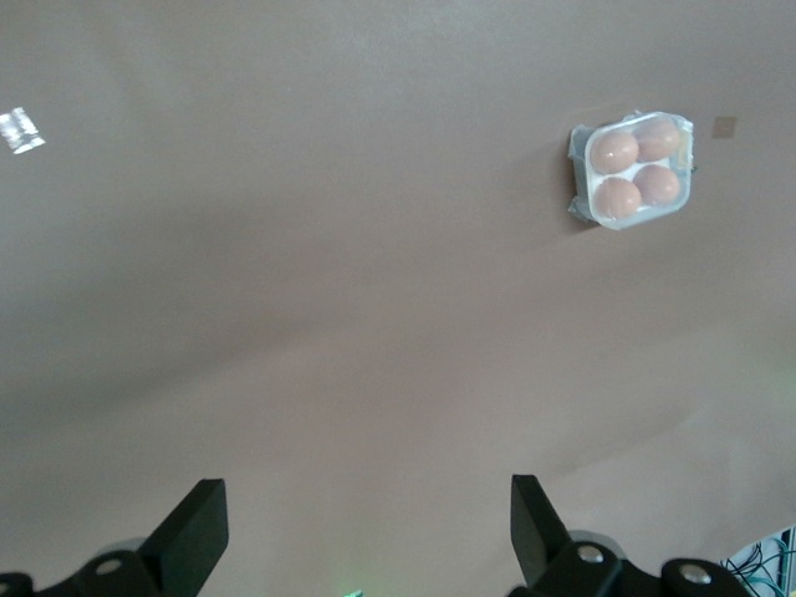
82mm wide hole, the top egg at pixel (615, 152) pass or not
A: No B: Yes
B

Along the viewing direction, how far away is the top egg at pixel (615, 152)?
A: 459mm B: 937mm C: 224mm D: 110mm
A

